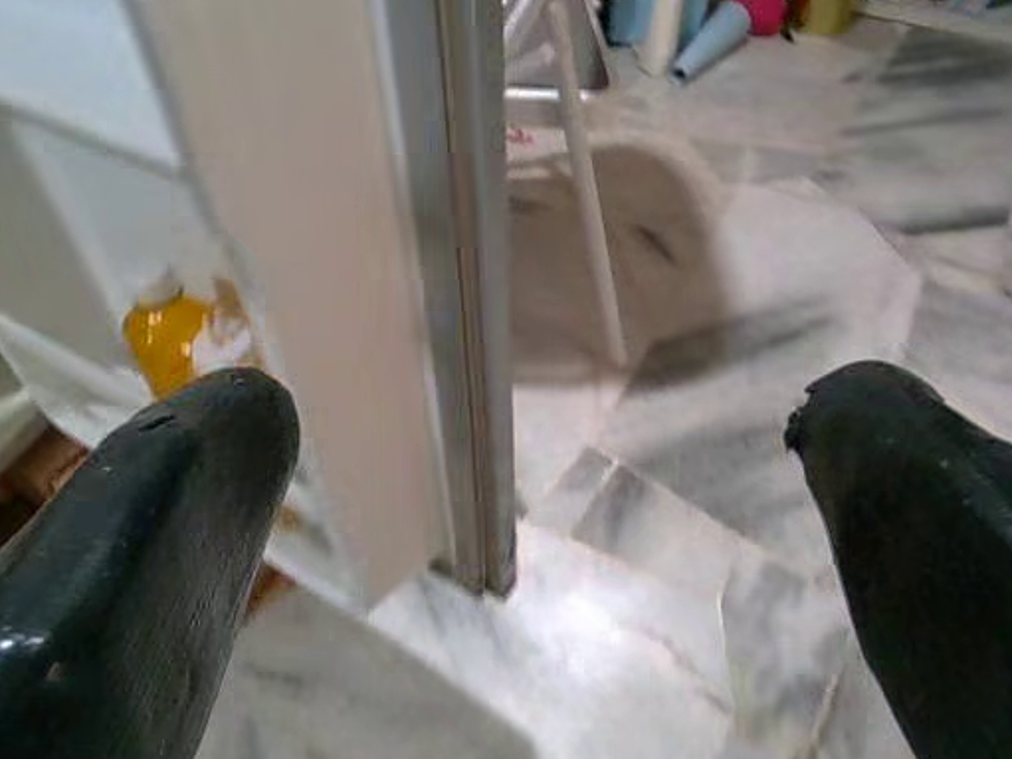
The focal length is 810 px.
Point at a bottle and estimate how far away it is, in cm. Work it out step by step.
Position in the image: (167, 320)
Opposite edges: (133, 353), (208, 306)
Span in the image = √((208 − 133)² + (353 − 306)²) = 89 px
Physical span ≈ 5.8 cm
Distance from the camera = focal length × physical span / span in the image = 810 × 5.8 / 89 = 52.8 cm
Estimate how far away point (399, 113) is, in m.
0.36
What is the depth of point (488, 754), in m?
0.77
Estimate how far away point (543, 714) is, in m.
0.80
